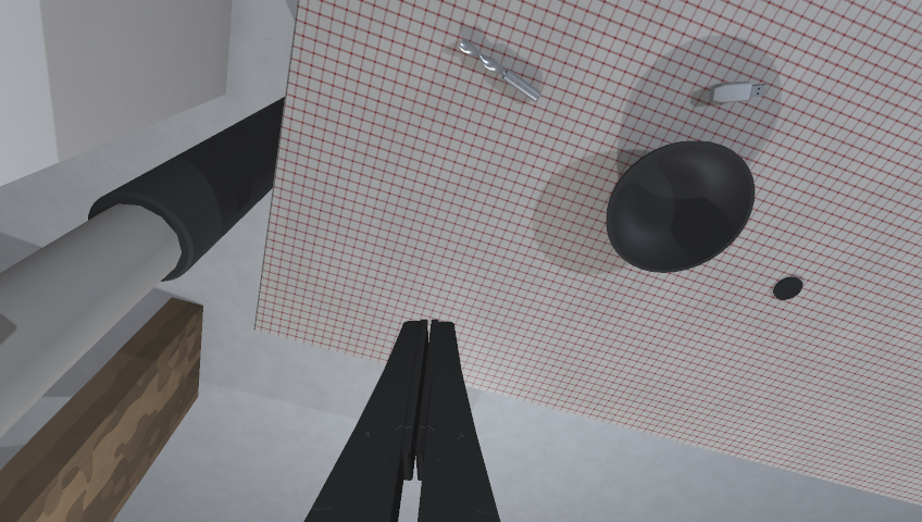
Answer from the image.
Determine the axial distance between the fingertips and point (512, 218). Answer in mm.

272 mm

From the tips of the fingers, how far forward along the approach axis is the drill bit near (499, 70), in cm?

26.9 cm

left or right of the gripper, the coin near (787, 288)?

Right

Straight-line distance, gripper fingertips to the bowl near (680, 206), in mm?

340 mm

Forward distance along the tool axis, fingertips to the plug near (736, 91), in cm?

26.5 cm

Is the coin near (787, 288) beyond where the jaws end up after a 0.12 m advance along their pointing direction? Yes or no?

Yes

